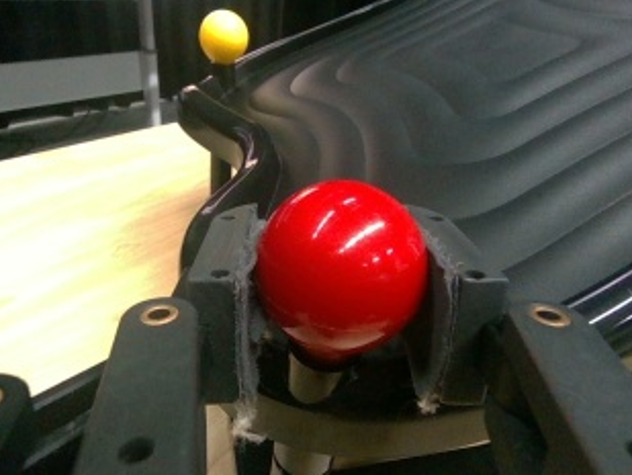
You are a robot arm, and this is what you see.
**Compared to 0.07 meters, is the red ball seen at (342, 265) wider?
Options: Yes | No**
No

